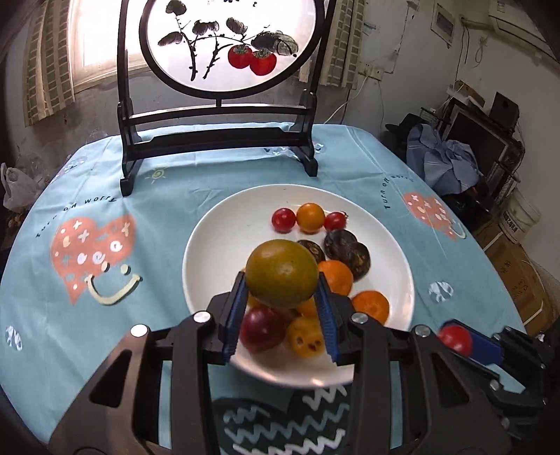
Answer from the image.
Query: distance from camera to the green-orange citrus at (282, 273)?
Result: 96 millimeters
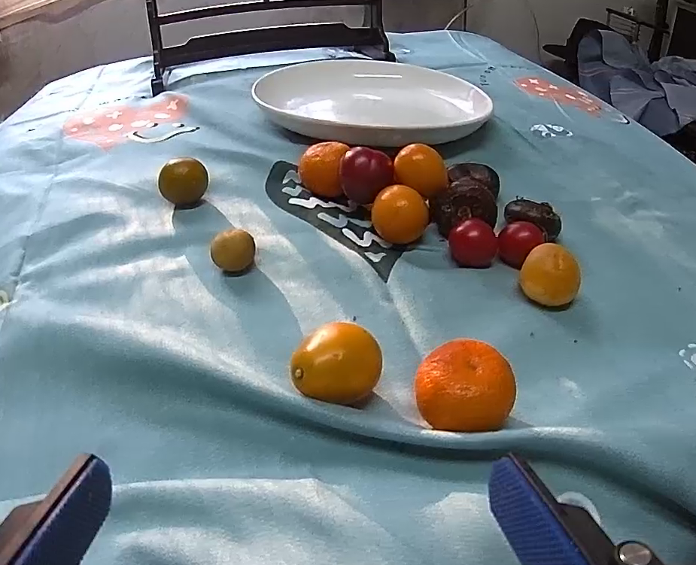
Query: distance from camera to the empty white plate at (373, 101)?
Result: 513 millimeters
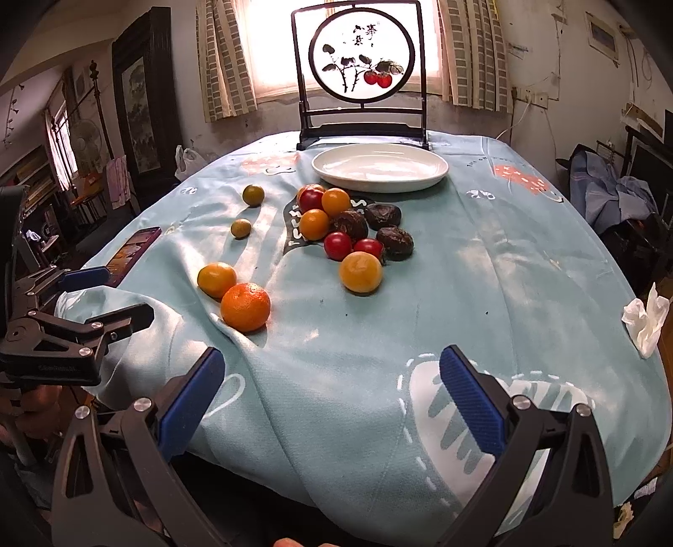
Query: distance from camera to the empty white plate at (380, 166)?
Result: 490 millimeters
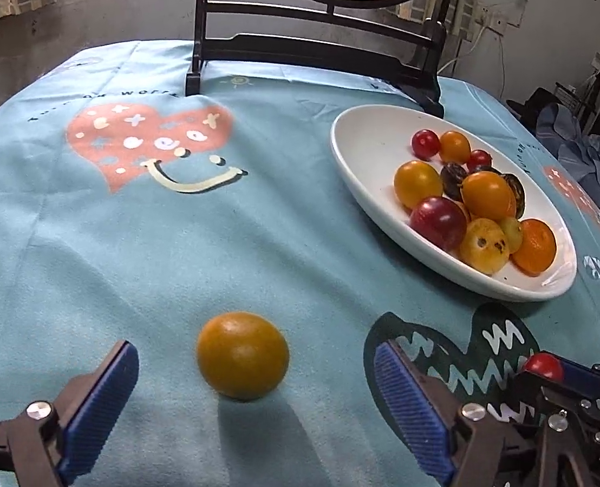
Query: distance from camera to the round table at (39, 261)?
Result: 154 millimeters
